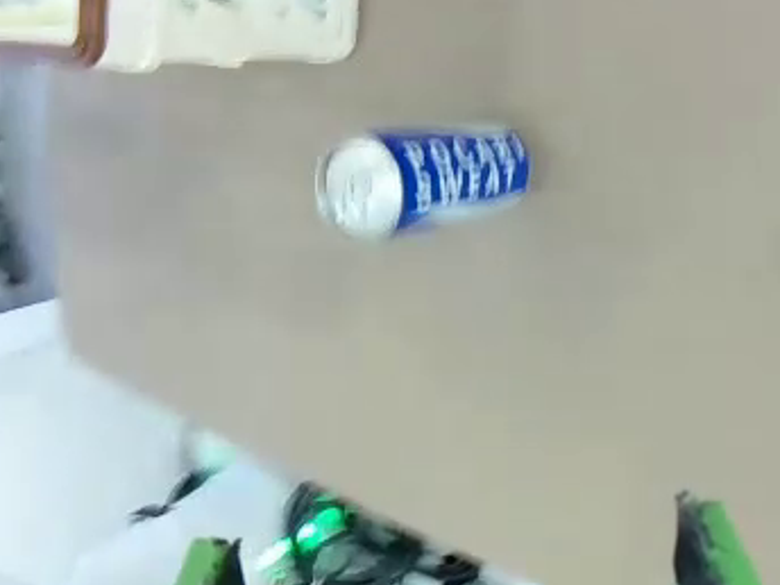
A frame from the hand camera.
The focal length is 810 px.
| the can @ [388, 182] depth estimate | 14.5 in |
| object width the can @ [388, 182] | 1.8 in |
